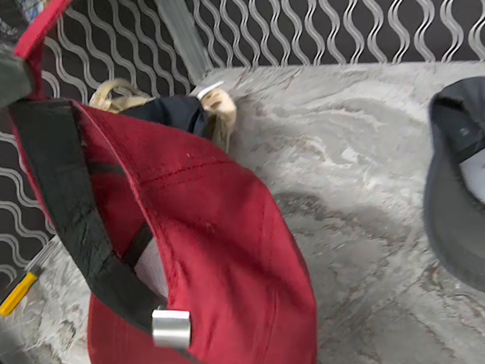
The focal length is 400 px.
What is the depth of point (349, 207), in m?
0.512
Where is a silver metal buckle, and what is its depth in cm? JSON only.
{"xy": [170, 328], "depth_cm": 23.7}
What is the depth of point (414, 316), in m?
0.391
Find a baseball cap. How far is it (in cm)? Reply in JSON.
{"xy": [223, 238], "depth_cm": 25.8}
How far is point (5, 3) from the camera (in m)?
0.667
